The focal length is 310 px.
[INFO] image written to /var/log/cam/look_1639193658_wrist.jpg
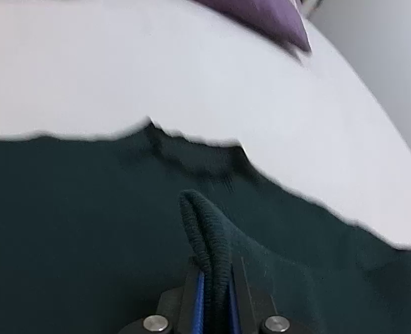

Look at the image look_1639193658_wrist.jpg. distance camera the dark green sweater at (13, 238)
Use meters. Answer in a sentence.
The dark green sweater at (13, 238) has a depth from the camera of 0.158 metres.

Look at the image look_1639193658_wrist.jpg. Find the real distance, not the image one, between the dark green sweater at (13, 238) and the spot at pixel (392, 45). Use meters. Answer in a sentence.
The vector from the dark green sweater at (13, 238) to the spot at pixel (392, 45) has a length of 2.045 metres.

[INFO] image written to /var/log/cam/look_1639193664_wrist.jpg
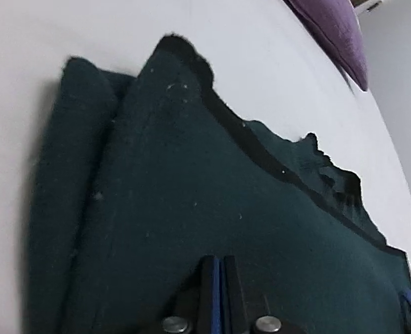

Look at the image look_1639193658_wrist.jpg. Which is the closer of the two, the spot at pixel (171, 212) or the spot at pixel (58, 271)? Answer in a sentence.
Of the two, the spot at pixel (171, 212) and the spot at pixel (58, 271), the one nearest the camera is the spot at pixel (58, 271).

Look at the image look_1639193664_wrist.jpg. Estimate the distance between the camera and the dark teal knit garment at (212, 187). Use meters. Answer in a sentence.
The distance between the camera and the dark teal knit garment at (212, 187) comes out to 0.142 metres.

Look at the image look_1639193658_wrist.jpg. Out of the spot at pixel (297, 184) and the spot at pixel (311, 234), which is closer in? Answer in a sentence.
Measured from the camera, the closer of the spot at pixel (297, 184) and the spot at pixel (311, 234) is the spot at pixel (311, 234).

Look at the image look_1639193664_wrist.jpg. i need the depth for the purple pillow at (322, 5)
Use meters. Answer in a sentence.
Relative to the camera, the purple pillow at (322, 5) sits at a depth of 0.593 metres.

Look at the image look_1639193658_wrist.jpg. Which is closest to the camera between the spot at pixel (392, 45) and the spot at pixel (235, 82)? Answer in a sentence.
The nearer to the camera, of the spot at pixel (392, 45) and the spot at pixel (235, 82), is the spot at pixel (235, 82).

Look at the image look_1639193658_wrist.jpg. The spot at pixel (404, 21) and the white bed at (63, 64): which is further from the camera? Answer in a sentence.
From the camera's viewpoint, the farther of the spot at pixel (404, 21) and the white bed at (63, 64) is the spot at pixel (404, 21).

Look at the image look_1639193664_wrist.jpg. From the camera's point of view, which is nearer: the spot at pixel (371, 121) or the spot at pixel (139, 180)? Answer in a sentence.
In the comparison between the spot at pixel (371, 121) and the spot at pixel (139, 180), the closer to the camera is the spot at pixel (139, 180).

